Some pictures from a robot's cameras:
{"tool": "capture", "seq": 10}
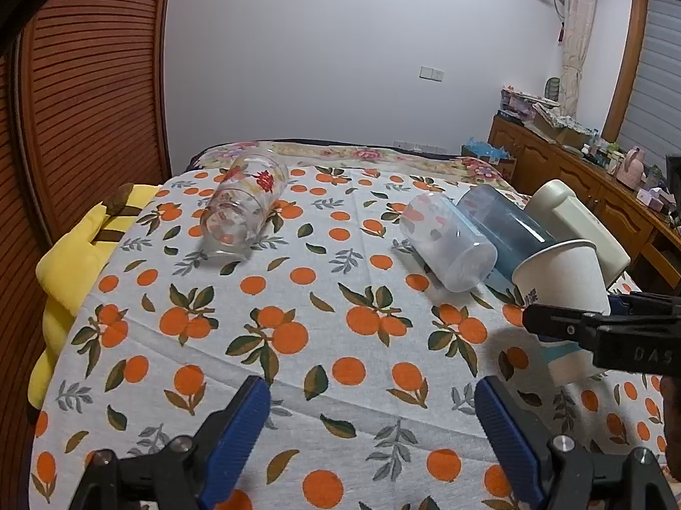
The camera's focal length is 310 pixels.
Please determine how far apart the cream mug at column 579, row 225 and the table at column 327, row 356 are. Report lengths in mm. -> They're about 297 millimetres apart.
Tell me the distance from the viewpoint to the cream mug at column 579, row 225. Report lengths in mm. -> Roughly 282 millimetres.
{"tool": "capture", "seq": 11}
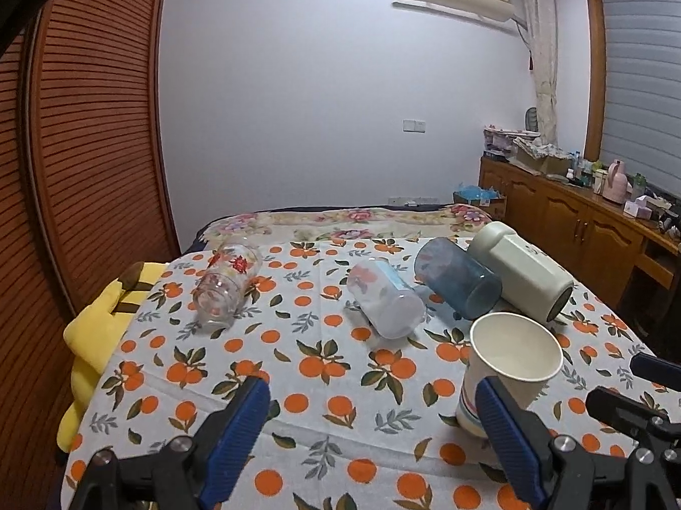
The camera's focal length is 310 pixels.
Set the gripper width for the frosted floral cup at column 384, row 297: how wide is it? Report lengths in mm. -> Something like 56 millimetres.
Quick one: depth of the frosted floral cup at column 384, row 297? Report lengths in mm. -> The camera is 303 millimetres from the frosted floral cup at column 384, row 297.
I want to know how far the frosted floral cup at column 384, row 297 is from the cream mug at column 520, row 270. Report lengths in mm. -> Looks like 170 millimetres.
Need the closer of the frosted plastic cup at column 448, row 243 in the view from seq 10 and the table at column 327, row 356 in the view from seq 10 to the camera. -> The nearer one is the table.
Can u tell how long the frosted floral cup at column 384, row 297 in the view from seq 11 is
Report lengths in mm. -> Approximately 98 millimetres.
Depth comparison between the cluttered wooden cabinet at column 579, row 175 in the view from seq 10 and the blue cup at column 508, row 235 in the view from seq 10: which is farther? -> Farther: the cluttered wooden cabinet
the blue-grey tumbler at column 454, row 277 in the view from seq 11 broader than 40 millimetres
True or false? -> True
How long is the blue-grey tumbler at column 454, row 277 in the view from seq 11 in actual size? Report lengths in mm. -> close to 108 millimetres
